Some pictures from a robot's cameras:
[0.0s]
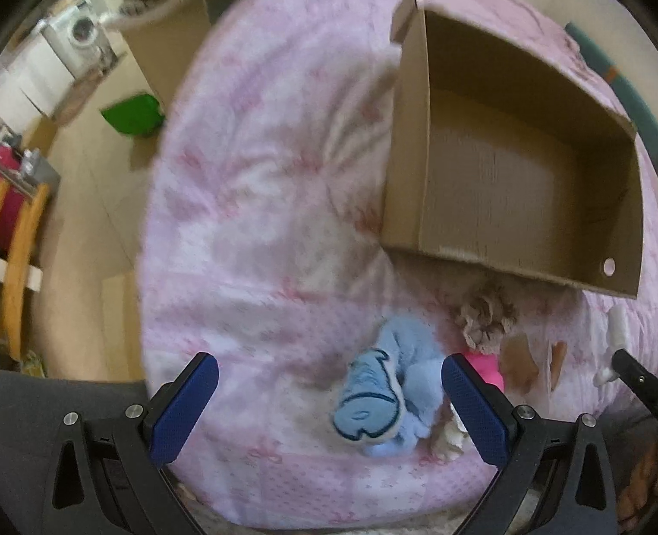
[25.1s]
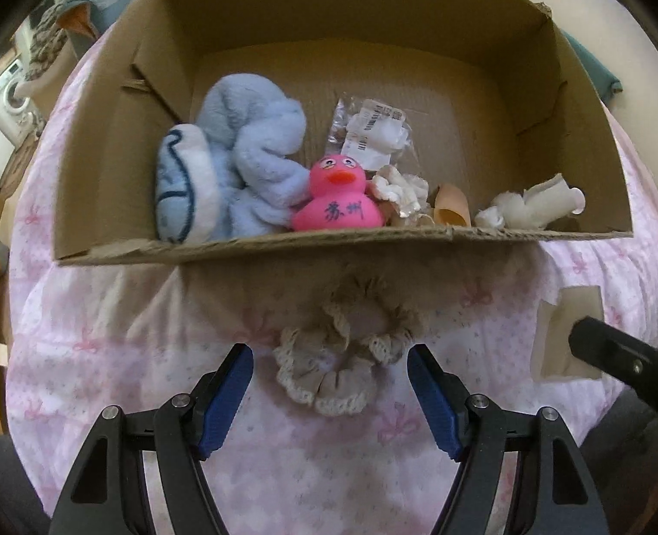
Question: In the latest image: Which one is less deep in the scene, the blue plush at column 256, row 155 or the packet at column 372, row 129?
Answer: I'd say the blue plush.

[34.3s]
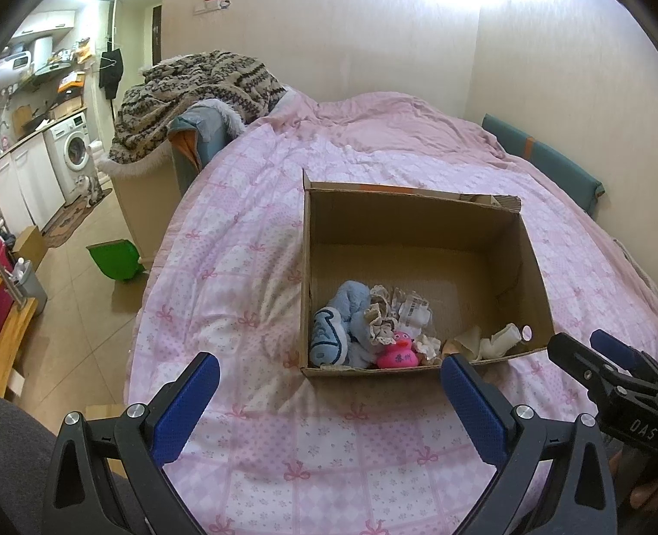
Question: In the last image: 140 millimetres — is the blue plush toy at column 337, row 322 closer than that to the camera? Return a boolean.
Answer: False

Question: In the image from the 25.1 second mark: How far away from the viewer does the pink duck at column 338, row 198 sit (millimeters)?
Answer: 114 millimetres, roughly.

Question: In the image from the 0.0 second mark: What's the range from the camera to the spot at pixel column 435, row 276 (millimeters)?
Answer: Looks like 212 millimetres.

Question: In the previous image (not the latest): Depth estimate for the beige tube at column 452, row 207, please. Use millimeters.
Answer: That's 131 millimetres.

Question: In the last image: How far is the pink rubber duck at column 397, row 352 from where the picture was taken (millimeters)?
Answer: Roughly 256 millimetres.

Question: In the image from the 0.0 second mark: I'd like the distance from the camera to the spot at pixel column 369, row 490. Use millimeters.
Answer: 146 millimetres from the camera.

